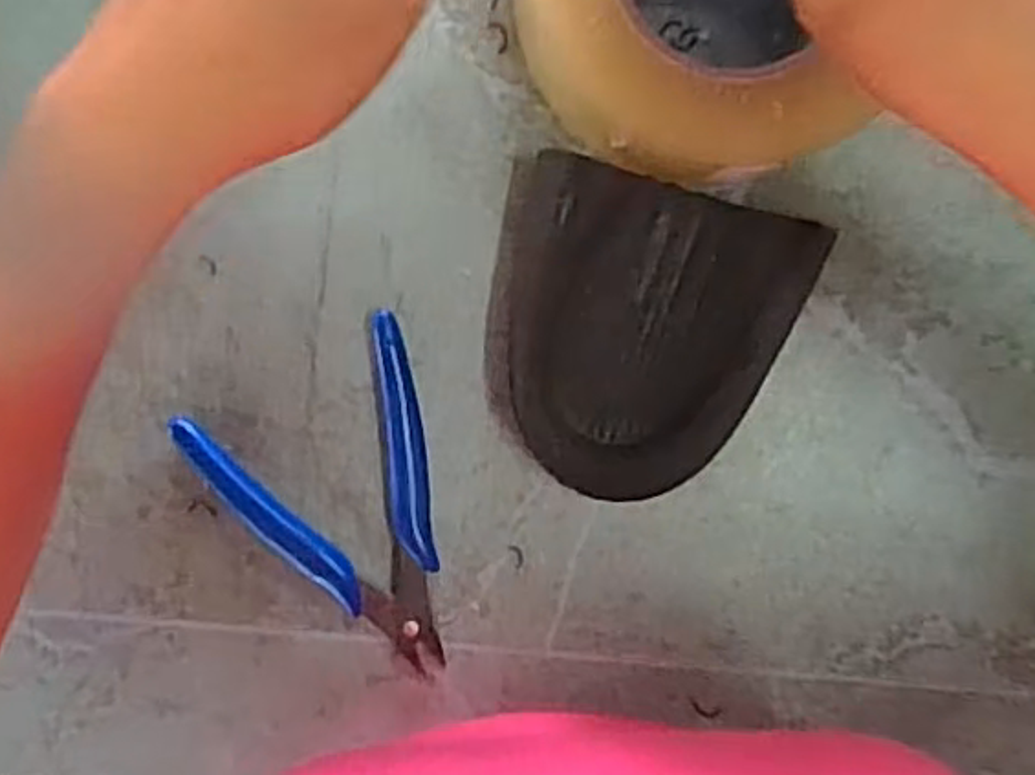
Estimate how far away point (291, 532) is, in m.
0.369
